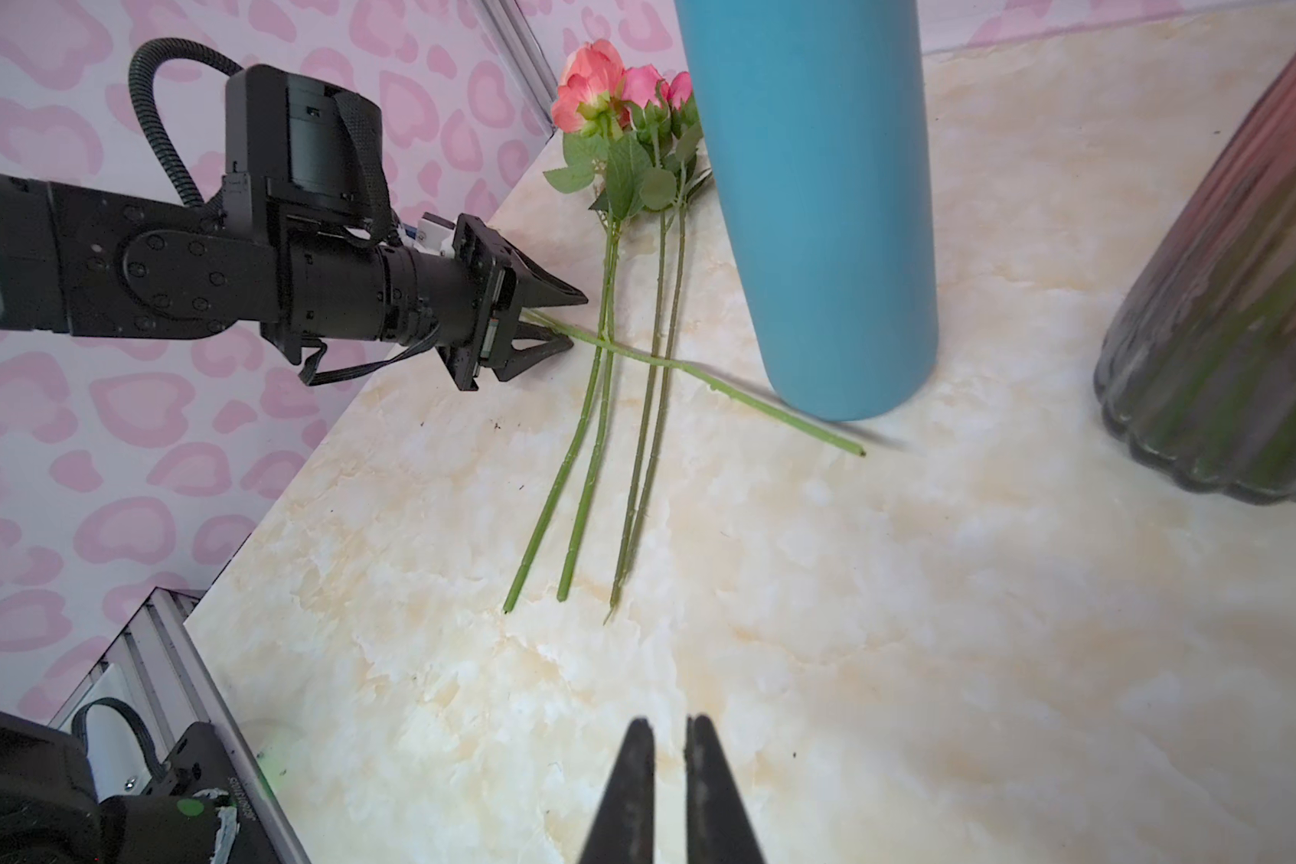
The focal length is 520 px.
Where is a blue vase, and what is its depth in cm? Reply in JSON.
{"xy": [804, 66], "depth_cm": 16.1}
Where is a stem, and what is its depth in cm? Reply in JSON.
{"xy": [693, 370], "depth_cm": 37.2}
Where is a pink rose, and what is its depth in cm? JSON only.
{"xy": [595, 66], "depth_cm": 47.0}
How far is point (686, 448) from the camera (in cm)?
34.5
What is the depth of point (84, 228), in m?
0.211
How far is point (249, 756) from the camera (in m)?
0.376
